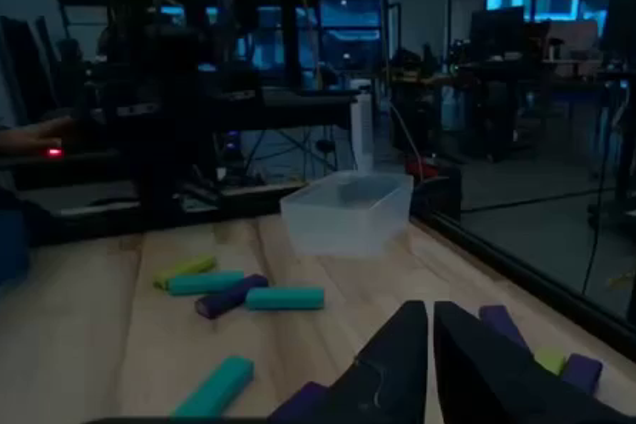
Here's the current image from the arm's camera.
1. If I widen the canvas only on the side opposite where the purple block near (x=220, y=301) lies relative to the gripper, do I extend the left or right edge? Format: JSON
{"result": "right"}
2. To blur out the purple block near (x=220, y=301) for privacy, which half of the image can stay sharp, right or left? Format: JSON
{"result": "right"}
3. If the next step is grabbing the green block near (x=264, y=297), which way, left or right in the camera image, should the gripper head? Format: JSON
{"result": "left"}
